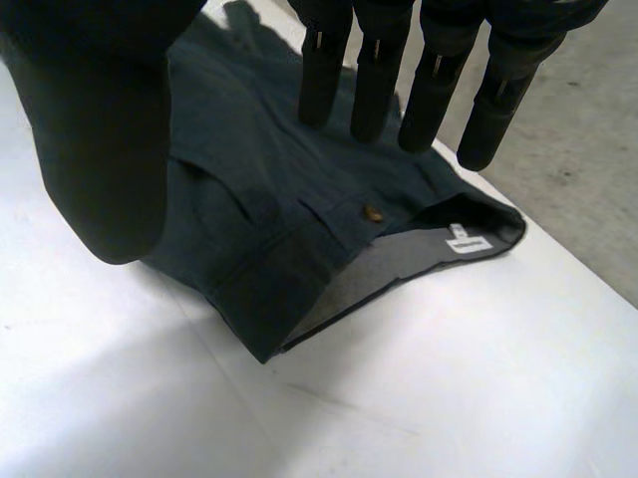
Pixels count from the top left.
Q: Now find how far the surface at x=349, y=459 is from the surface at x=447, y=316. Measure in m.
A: 0.143 metres.
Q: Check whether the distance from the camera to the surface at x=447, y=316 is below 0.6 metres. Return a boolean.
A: True
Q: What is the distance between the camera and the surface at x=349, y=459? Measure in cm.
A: 18.2 centimetres.
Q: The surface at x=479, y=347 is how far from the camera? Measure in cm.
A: 28.2 centimetres.
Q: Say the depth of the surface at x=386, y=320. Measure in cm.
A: 25.9 centimetres.
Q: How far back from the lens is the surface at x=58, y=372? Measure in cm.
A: 15.5 centimetres.
